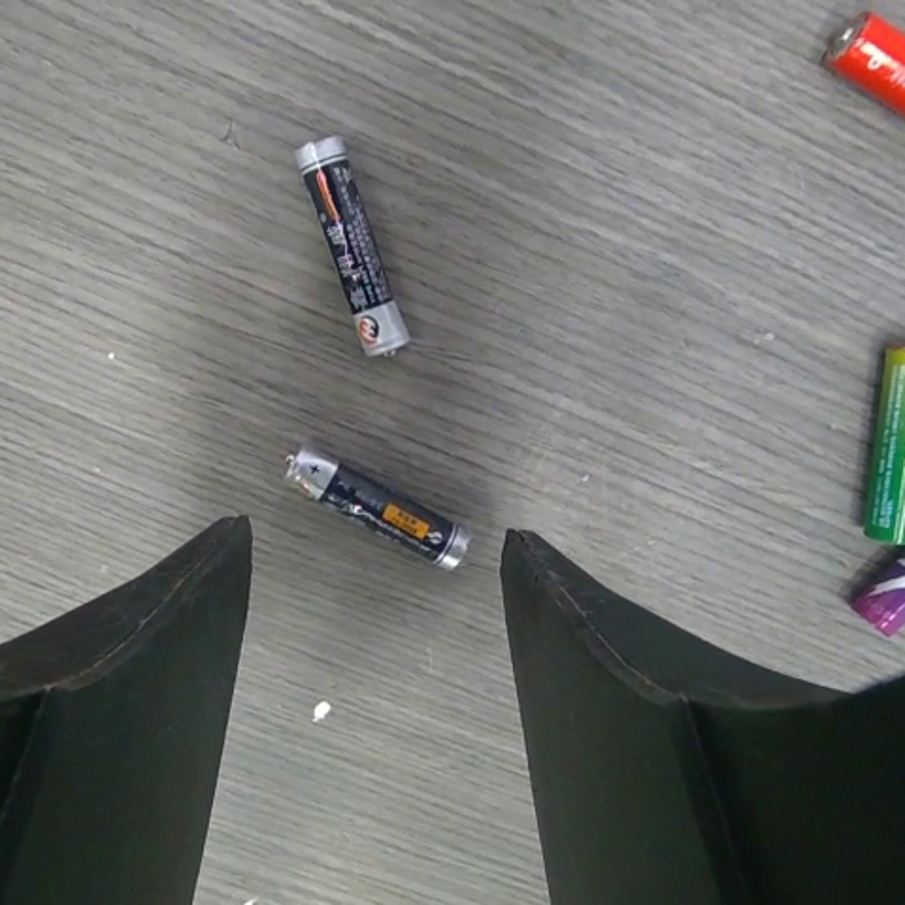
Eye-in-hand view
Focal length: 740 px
The orange-red battery sits 5.3 inches from the camera.
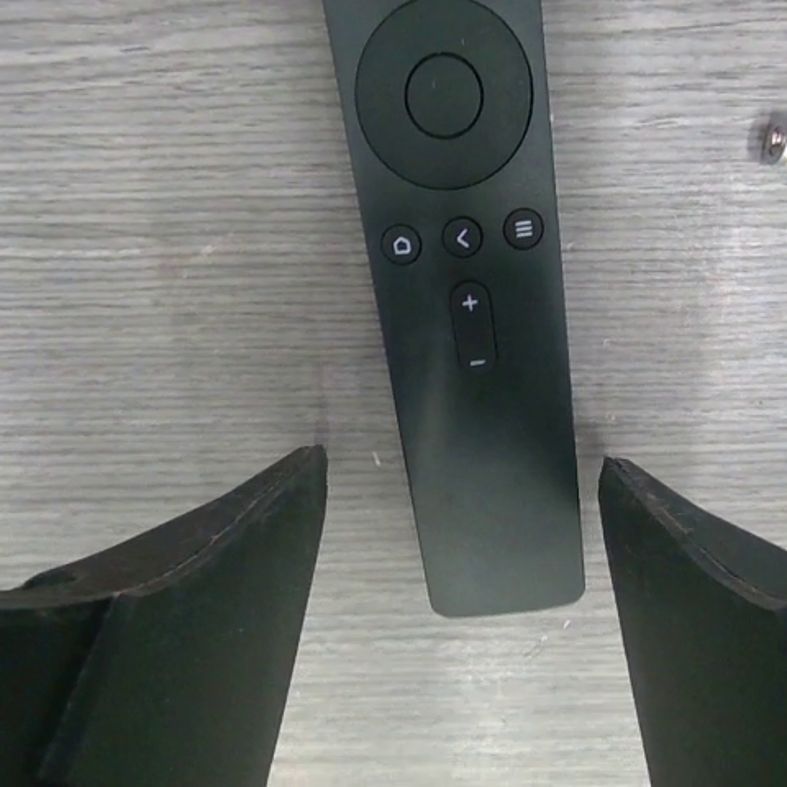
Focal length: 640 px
The black remote control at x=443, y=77 sits 4.4 inches from the camera.
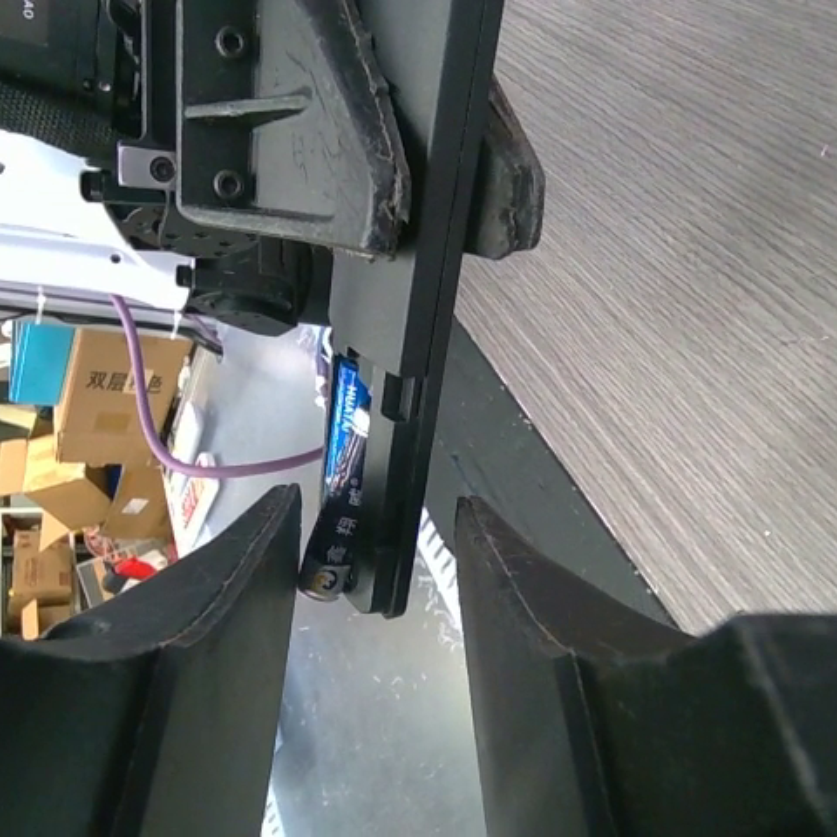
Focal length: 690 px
The blue-labelled battery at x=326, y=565 sits 5.5 inches from the camera.
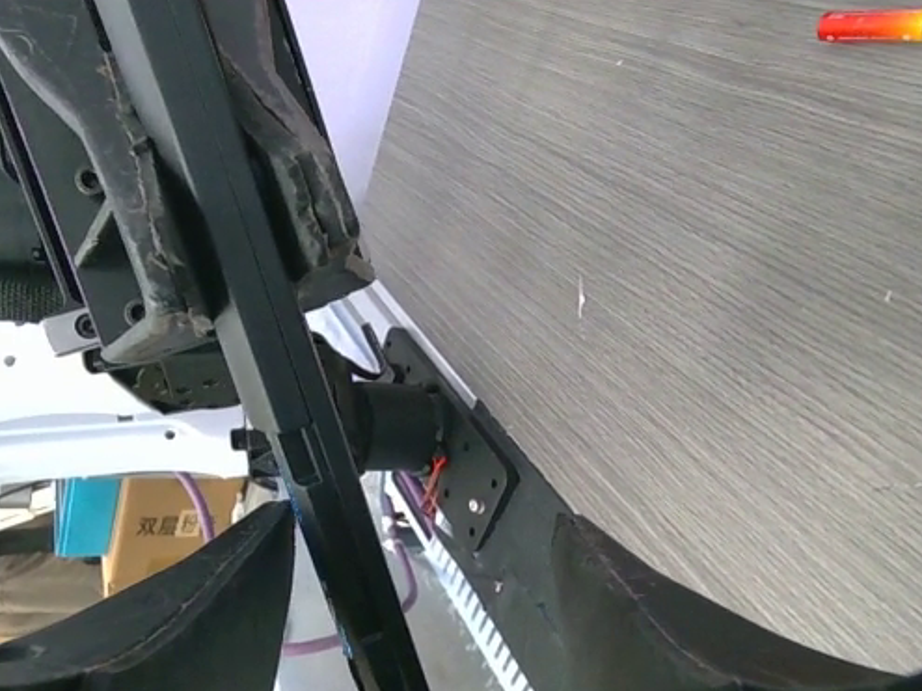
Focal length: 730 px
The orange-red battery sits 10.2 inches from the camera.
